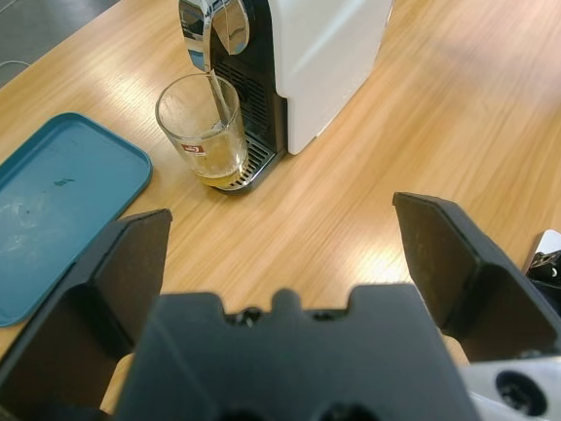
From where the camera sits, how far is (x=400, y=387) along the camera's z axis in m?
0.041

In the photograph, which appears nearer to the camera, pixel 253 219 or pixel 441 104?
pixel 253 219

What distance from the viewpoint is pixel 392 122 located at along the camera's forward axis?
15.01 inches

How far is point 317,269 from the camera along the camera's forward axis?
0.302 m

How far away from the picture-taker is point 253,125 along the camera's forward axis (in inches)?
12.67

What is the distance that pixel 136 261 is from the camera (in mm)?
91

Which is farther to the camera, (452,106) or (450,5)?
(450,5)

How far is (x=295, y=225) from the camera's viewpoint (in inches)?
12.73

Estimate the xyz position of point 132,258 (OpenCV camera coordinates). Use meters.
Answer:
(-0.046, 0.015, 0.089)

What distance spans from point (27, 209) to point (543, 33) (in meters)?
0.761

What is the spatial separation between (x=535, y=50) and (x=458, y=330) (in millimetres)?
551

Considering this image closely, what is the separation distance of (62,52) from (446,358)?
23.46 inches

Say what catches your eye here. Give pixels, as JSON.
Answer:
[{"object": "glass", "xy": [202, 130]}]

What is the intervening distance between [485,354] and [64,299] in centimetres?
10.6

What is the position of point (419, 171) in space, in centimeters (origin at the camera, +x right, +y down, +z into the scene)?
(16.6, -4.7, 35.1)

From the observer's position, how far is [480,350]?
75mm

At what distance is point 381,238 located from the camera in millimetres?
316

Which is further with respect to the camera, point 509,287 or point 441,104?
point 441,104
